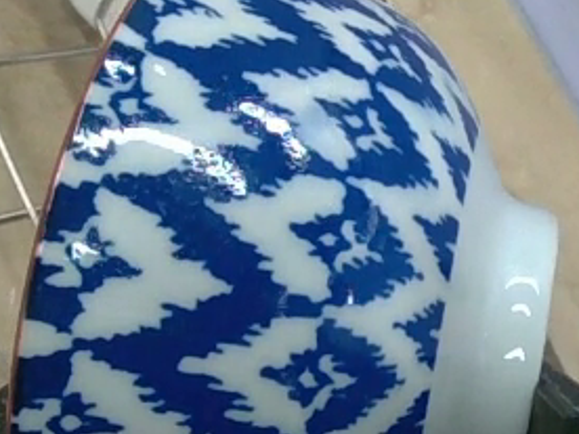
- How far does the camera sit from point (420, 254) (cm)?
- It's 10.6 cm away.
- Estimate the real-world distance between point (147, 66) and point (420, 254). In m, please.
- My estimate is 0.037 m.
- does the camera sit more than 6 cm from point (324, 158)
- yes
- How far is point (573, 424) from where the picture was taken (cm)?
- Depth: 10.4 cm.
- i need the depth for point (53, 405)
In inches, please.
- Maybe 3.8 in.
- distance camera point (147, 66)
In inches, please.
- Estimated at 4.0 in.
